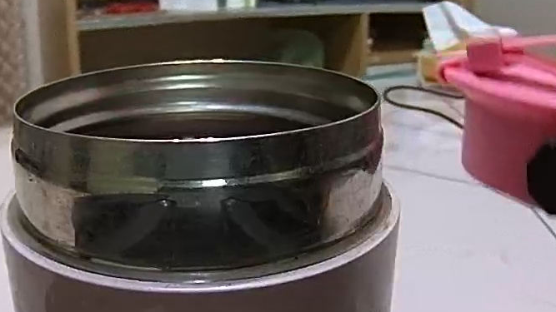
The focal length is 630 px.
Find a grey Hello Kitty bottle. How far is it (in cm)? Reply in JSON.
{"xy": [199, 221], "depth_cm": 8.9}
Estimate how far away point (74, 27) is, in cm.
98.3
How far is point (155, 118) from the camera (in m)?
0.129
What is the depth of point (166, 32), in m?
1.325
